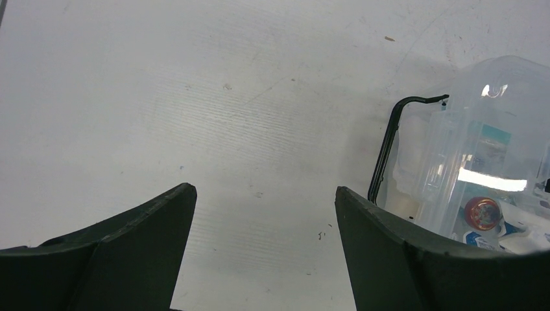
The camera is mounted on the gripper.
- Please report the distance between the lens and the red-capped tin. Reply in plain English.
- About 8.4 inches.
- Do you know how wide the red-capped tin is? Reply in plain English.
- roughly 1.1 inches
